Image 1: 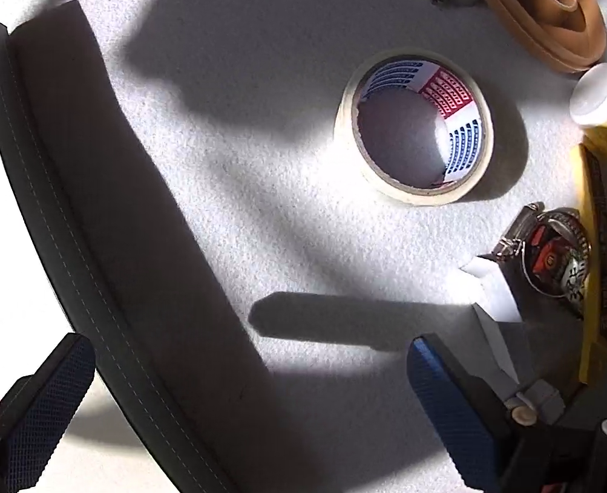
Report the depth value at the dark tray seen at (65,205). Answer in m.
0.138 m

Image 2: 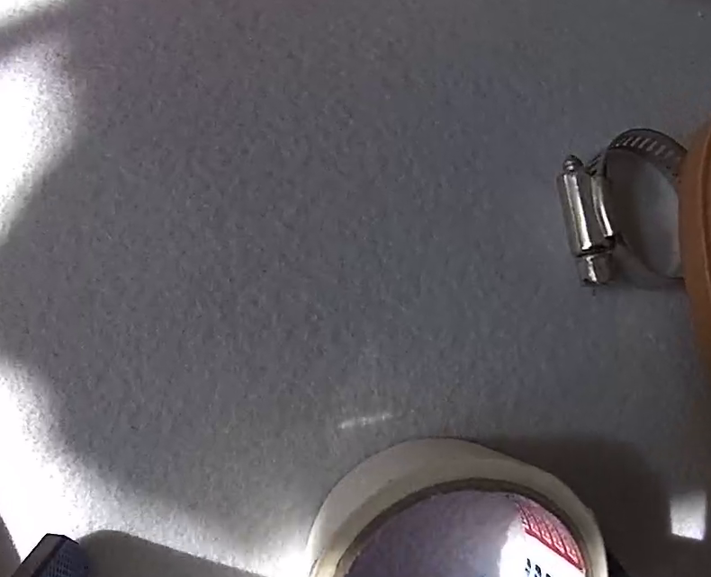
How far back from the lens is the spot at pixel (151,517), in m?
0.103 m

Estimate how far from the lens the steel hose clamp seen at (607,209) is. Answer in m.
0.109 m

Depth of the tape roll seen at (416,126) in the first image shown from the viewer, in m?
0.136 m

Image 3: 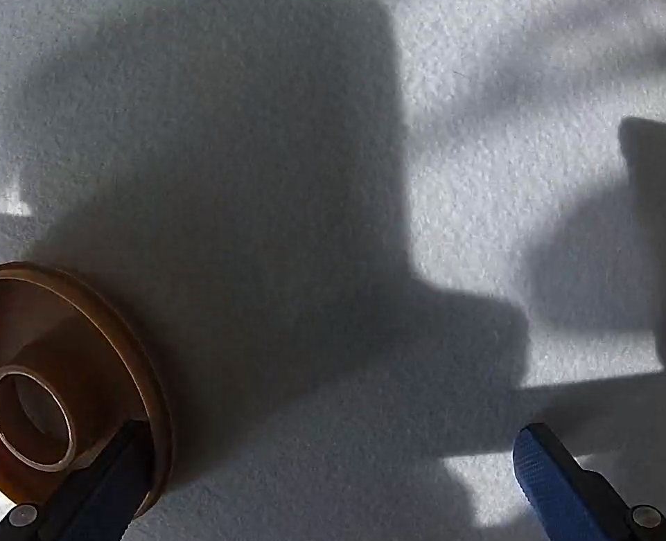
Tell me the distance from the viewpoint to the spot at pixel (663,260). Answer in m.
0.105 m

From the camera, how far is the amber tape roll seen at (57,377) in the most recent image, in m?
0.100 m

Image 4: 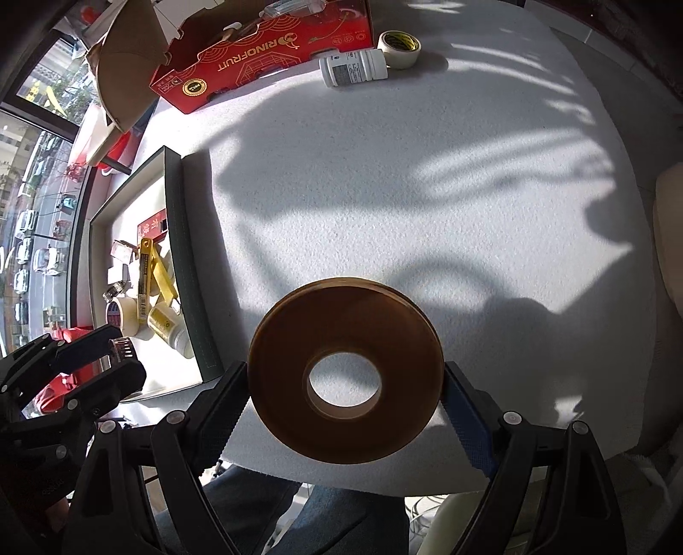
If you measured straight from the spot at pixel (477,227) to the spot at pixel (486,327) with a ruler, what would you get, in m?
0.088 m

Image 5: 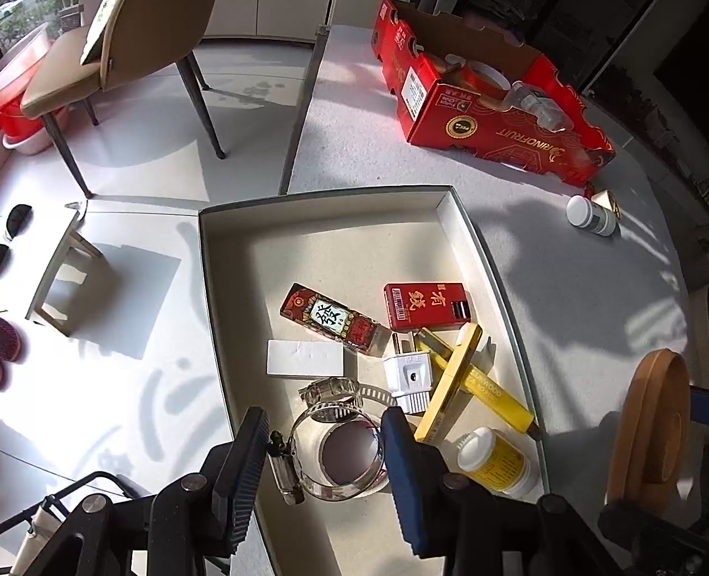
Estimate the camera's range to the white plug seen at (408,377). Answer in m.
0.225 m

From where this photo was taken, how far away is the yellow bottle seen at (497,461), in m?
0.200 m

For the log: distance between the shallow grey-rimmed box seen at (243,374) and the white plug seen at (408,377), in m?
0.112 m

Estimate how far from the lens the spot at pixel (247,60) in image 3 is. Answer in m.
0.101 m

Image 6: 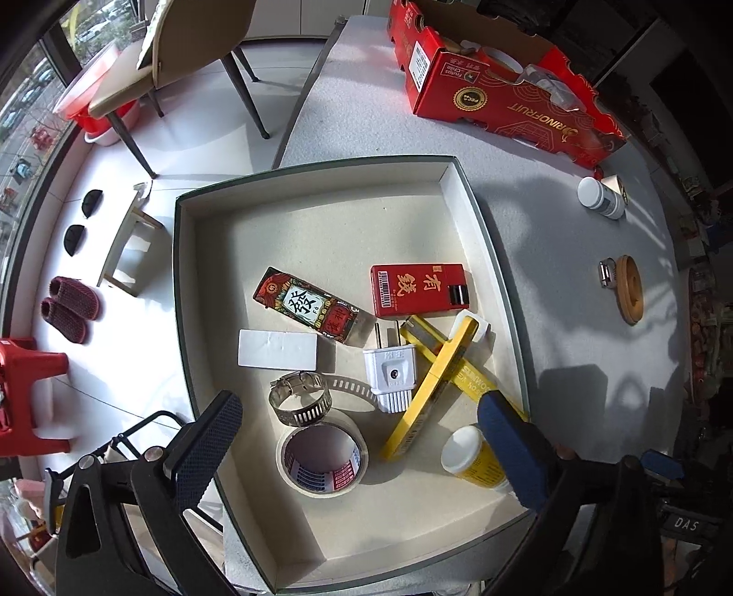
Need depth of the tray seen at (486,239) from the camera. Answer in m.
0.180 m

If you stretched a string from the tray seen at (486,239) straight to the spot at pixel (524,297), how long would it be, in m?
0.078 m

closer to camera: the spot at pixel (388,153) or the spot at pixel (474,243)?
the spot at pixel (474,243)

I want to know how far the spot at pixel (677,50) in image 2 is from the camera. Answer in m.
0.136 m

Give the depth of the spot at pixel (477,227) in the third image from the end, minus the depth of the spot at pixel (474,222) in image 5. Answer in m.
-0.119 m

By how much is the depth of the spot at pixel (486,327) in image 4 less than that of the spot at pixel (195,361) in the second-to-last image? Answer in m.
0.512 m

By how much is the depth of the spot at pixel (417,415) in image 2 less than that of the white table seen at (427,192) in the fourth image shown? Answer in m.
0.107 m

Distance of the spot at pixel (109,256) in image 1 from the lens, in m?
0.142 m

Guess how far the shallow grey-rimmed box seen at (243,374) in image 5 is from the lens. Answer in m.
0.217 m

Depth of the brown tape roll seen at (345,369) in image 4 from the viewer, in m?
0.226 m

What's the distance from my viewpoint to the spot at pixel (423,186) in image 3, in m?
0.104 m

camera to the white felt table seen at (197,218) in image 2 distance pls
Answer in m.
0.116 m

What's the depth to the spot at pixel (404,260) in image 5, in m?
0.282 m

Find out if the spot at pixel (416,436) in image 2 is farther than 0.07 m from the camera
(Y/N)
Y

